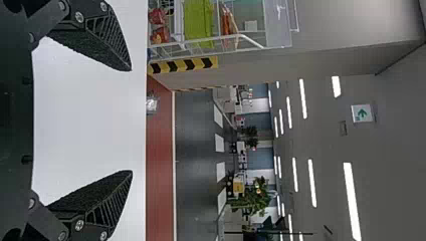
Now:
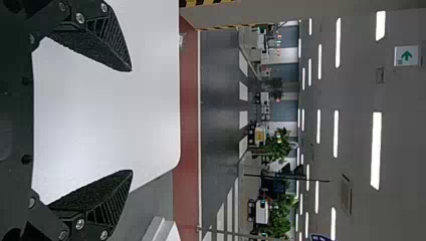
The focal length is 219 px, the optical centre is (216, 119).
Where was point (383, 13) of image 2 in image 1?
[337, 78]
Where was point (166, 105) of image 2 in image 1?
[129, 219]
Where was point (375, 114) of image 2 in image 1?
[345, 165]
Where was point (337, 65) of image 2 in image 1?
[304, 116]
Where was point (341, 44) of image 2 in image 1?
[306, 98]
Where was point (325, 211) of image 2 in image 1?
out of view
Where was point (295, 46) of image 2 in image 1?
[266, 97]
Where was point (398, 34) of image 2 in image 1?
[353, 94]
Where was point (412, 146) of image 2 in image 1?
[383, 197]
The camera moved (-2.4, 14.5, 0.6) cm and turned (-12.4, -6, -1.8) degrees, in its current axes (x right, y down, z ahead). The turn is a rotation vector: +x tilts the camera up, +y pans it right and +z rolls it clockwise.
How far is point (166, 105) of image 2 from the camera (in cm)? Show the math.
Same point in image 1: (129, 219)
Lens distortion: small
With the camera's turn undone = (129, 219) rotated by (12.4, 6, 1.8) degrees = (157, 162)
Shift in y = 162 - 105 = 57 px
Pixels from centre = 162 - 119 = 43 px
Depth = (focal length * move down - pixels from centre * move ahead) / shift = (219 * 14.5 - 43 * 0.6) / 57 = (3175.5 - 25.8) / 57 = 3149.7 / 57 = 55.3 cm
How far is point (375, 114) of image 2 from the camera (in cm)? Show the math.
Same point in image 1: (345, 165)
Lens distortion: small
With the camera's turn undone = (345, 165) rotated by (12.4, 6, 1.8) degrees = (373, 123)
Shift in y = 123 - 114 = 9 px, too small to triangulate
Depth ≈ 360.3 cm
